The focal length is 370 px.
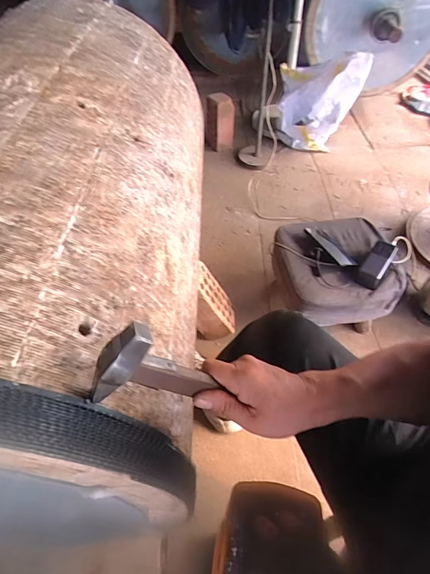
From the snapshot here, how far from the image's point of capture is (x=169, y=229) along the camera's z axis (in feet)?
1.861

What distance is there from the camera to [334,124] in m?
1.548

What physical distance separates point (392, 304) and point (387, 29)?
139.6 centimetres

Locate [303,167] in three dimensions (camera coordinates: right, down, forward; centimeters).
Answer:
(38.0, -50.9, 157.5)

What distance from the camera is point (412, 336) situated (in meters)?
1.048

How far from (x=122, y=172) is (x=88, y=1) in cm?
52.8

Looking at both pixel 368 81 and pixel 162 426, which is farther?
pixel 368 81

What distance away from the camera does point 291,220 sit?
4.541 feet

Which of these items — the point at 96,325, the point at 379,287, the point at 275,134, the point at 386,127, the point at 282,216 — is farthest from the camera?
the point at 386,127

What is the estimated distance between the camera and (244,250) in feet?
4.220

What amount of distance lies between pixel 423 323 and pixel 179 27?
1.613m

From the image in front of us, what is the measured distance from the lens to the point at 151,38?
0.819 meters

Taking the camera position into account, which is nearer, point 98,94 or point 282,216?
point 98,94

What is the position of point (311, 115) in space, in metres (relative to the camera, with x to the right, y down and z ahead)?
(0.434, -0.769, 1.657)

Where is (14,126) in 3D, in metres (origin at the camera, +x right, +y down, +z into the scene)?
(-0.251, -0.201, 0.461)

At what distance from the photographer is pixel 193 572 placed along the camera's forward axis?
2.363 feet

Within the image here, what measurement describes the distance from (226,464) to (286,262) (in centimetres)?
50.4

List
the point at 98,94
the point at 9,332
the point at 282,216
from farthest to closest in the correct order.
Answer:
the point at 282,216 > the point at 98,94 > the point at 9,332

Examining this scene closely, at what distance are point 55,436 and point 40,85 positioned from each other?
1.618ft

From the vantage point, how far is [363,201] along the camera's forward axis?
56.85 inches

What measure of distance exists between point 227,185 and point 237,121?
44.7cm

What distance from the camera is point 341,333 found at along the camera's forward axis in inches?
42.12

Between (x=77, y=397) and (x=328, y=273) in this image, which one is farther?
(x=328, y=273)
